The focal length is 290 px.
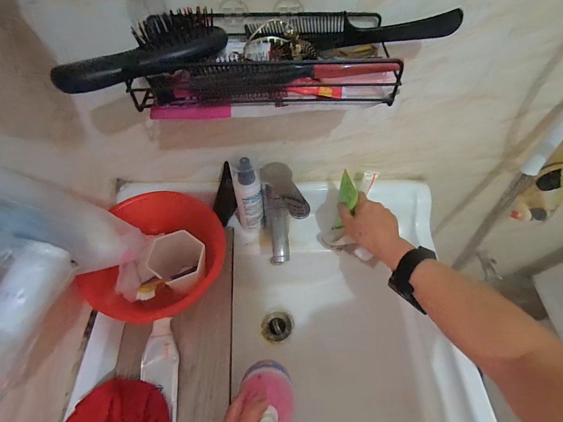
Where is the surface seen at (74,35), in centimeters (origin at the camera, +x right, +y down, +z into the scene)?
(-22.7, -19.3, 31.4)

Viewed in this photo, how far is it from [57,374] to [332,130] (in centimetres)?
53.2

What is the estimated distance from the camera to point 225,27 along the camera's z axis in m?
0.325

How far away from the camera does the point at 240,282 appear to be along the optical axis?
0.615 m

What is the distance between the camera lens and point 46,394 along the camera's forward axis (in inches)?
14.42

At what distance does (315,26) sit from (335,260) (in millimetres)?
426

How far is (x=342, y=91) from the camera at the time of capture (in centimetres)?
31.6

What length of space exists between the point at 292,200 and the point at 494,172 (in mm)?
435

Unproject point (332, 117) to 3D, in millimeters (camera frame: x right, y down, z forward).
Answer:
(82, -150, 458)

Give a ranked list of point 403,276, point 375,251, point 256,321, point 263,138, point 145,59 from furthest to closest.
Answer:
1. point 256,321
2. point 263,138
3. point 375,251
4. point 403,276
5. point 145,59

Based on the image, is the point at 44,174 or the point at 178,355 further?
the point at 178,355

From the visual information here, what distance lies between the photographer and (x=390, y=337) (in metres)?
0.505

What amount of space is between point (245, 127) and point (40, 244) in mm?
314

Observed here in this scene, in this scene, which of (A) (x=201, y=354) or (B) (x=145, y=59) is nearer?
(B) (x=145, y=59)

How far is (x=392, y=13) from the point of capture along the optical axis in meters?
0.322

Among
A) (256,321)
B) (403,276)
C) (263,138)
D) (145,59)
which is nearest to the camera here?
(145,59)

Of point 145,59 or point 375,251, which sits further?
point 375,251

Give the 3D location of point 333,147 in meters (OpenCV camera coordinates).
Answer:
(0.092, -0.111, 0.500)

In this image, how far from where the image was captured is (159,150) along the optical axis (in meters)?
0.495

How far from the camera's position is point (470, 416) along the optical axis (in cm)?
41.0

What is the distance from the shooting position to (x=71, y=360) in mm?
411

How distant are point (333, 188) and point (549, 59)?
1.124 feet

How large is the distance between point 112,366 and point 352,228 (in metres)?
0.424
